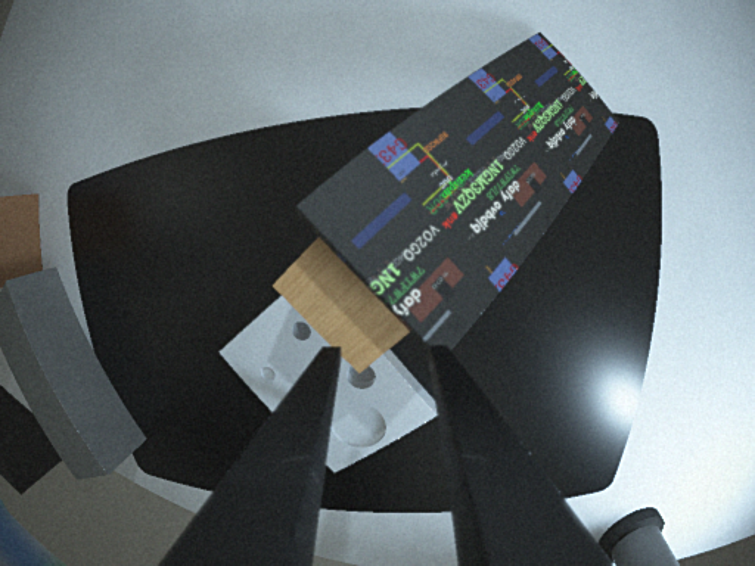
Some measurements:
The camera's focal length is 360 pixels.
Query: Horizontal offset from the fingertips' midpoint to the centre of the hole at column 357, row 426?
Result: 0.12 m.
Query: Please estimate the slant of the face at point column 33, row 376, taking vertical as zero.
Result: 90 degrees.
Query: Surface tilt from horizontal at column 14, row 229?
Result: 90 degrees.
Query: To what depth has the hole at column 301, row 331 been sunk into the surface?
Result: 0.01 m.
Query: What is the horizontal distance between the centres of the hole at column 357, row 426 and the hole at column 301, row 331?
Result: 0.09 m.
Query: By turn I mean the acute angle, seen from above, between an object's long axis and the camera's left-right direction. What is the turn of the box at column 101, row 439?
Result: 63 degrees.
